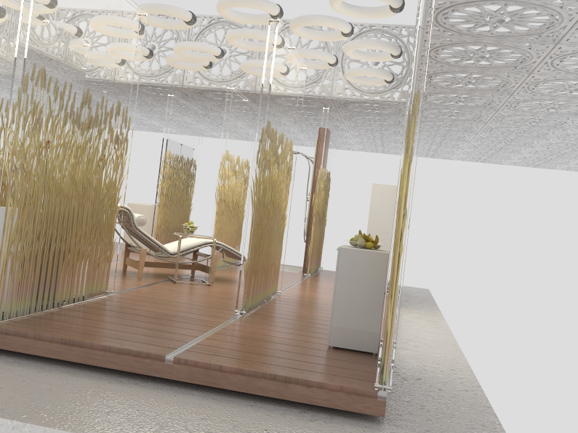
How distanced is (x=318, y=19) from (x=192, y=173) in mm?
5279

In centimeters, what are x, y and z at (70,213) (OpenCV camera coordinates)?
(-167, -2, 486)

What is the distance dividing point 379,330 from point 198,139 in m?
7.78

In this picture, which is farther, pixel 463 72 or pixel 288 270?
pixel 288 270

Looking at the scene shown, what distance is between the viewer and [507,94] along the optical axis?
846cm

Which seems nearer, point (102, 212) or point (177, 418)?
point (177, 418)

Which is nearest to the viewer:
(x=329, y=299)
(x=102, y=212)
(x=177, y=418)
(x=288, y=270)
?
(x=177, y=418)

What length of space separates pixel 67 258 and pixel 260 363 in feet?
6.23

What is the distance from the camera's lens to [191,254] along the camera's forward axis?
11435 mm

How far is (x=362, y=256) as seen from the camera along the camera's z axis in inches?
182

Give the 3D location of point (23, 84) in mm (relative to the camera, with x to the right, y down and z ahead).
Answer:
(-1708, -849, 4050)

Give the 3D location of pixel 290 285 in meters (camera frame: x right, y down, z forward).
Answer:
(0.02, 0.90, 8.40)

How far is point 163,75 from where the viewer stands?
1056cm

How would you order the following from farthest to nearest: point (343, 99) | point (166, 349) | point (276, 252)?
point (343, 99) > point (276, 252) > point (166, 349)

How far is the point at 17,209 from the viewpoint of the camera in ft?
13.6

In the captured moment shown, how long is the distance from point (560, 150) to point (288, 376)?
10925 millimetres

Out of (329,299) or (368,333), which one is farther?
(329,299)

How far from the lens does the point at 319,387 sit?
12.1 feet

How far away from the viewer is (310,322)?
18.7 ft

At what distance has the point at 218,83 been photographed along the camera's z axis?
410 inches

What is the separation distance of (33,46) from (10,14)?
6.79 feet

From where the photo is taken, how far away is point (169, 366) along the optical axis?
3.78m

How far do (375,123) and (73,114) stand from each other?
8095mm
